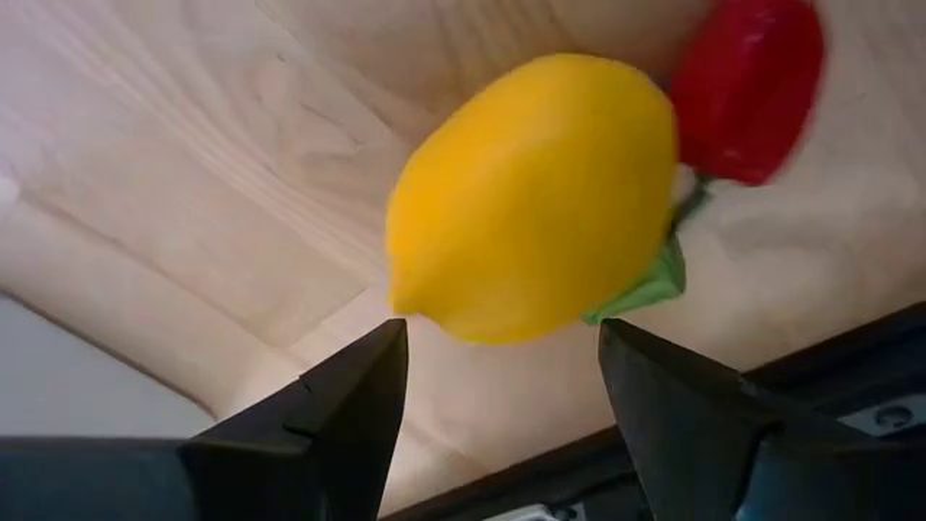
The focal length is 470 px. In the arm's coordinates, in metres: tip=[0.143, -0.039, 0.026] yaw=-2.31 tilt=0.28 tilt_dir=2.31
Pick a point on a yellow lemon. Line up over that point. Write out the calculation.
Yellow lemon: pixel (531, 200)
Where the gripper would land: (510, 343)
Gap right in the picture ≈ 0.002 m
Gap up in the picture ≈ 0.037 m
Picture right, in the arm's axes = (cos(yaw), sin(yaw)) = (cos(-2.31), sin(-2.31)) = (-0.674, -0.739)
Picture up, in the arm's axes = (-sin(yaw), cos(yaw)) = (0.739, -0.674)
Move = gap right × picture right + gap up × picture up = 0.002 × (-0.674, -0.739) + 0.037 × (0.739, -0.674) = (0.026, -0.026) m
New position = tip + move = (0.143, -0.039) + (0.026, -0.026) = (0.169, -0.065) m
Length of the move = √(0.026² + (-0.026)²) = 0.037 m
Lined up already (within 0.02 m)? 0.037 ≥ 0.02, so no
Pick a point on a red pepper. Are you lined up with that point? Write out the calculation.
Red pepper: pixel (747, 77)
Where the gripper would land: (510, 343)
Gap right in the picture ≈ 0.042 m
Gap up in the picture ≈ 0.058 m
Picture right, in the arm's axes = (cos(yaw), sin(yaw)) = (cos(-2.31), sin(-2.31)) = (-0.674, -0.739)
Picture up, in the arm's axes = (-sin(yaw), cos(yaw)) = (0.739, -0.674)
Move = gap right × picture right + gap up × picture up = 0.042 × (-0.674, -0.739) + 0.058 × (0.739, -0.674) = (0.015, -0.070) m
New position = tip + move = (0.143, -0.039) + (0.015, -0.070) = (0.158, -0.109) m
Length of the move = √(0.015² + (-0.070)²) = 0.072 m
Lined up (within 0.02 m)? 0.072 ≥ 0.02, so no
